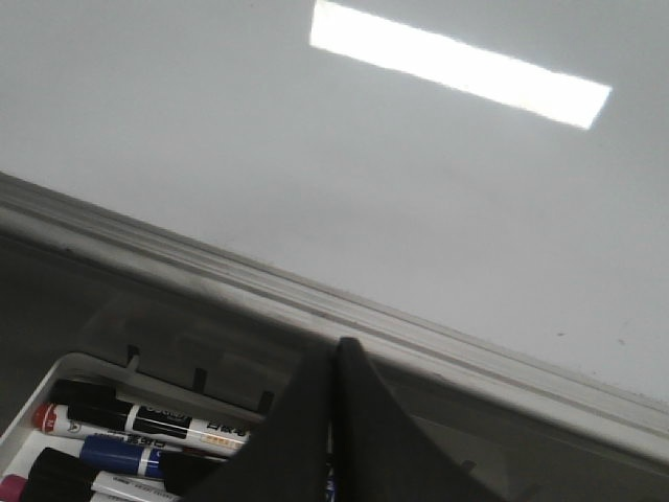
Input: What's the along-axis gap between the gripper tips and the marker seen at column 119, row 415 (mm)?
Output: 133 millimetres
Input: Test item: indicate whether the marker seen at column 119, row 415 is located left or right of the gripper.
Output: left
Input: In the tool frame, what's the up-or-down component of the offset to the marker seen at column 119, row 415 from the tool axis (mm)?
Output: 117 millimetres down
